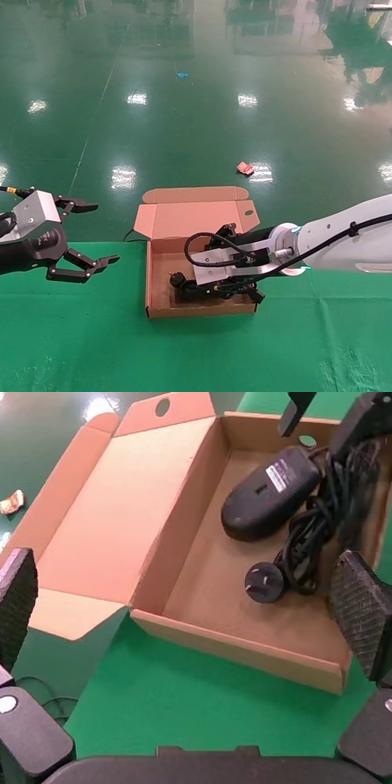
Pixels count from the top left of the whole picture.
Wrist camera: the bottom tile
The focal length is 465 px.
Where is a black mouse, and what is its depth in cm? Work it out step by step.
Pixel: (267, 491)
Edge pixels: (228, 535), (310, 454)
Size in the image = sqrt((310 - 228)^2 + (535 - 454)^2) = 115 px
Real size ≈ 10.3 cm
Distance = focal length * real size / size in the image = 465 * 10.3 / 115 = 41.6 cm
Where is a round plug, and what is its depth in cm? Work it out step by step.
Pixel: (265, 582)
Edge pixels: (250, 568), (280, 597)
Size in the image = sqrt((280 - 250)^2 + (597 - 568)^2) = 42 px
Real size ≈ 3.5 cm
Distance = focal length * real size / size in the image = 465 * 3.5 / 42 = 38.8 cm
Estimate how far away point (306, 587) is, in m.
0.398
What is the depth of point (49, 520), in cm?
53.3
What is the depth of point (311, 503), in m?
0.410
